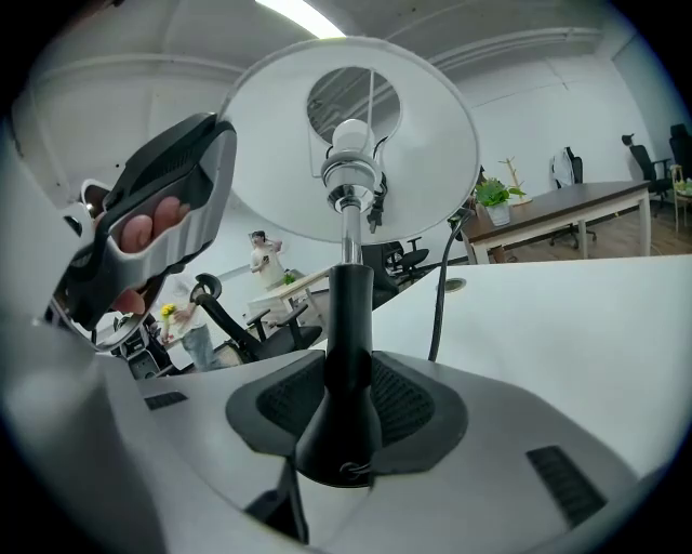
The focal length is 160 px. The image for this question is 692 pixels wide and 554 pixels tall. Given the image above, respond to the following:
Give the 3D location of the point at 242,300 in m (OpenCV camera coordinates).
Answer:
(-2.653, 0.711, 3.717)

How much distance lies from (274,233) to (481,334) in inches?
208.33

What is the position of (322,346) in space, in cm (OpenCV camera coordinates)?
(-5.3, 16.0, 33.2)

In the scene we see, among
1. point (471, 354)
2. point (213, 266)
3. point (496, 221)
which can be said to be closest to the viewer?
point (471, 354)

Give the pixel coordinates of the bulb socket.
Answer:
(349, 161)

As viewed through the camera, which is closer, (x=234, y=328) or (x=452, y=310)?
(x=452, y=310)

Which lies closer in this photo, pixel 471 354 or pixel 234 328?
pixel 471 354

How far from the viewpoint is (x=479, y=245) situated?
0.630 meters

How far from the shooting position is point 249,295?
12.650 feet

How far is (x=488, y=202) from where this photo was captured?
1.906ft

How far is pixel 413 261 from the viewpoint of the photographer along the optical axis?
207.6 centimetres

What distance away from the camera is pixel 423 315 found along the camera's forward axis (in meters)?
0.285

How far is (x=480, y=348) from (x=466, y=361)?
27 mm

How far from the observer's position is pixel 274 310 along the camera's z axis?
152.0cm

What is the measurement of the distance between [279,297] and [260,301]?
1.228 ft

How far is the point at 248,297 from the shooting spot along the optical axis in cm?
382.2

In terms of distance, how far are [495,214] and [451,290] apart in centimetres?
60.9

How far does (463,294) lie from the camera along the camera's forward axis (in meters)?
0.280
